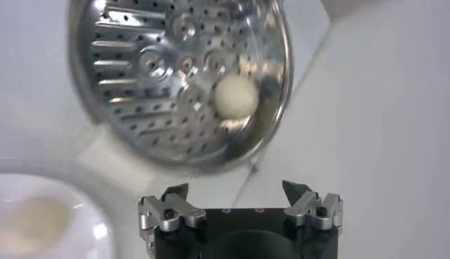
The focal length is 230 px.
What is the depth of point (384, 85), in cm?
51.0
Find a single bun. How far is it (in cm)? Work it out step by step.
Location: (235, 96)
Opposite edges: (236, 74), (236, 119)
Size in the image = 119 - 74 = 45 px
True size: about 7.1 cm
Distance from the camera = focal length * true size / size in the image = 230 * 7.1 / 45 = 36.3 cm
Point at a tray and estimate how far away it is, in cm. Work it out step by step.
Location: (176, 71)
Opposite edges: (76, 86), (292, 86)
Size in the image = 292 - 76 = 216 px
True size: about 29.0 cm
Distance from the camera = focal length * true size / size in the image = 230 * 29.0 / 216 = 30.9 cm
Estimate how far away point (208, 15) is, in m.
0.358
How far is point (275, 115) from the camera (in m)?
0.354
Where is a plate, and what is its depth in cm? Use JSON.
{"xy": [41, 219], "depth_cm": 36.7}
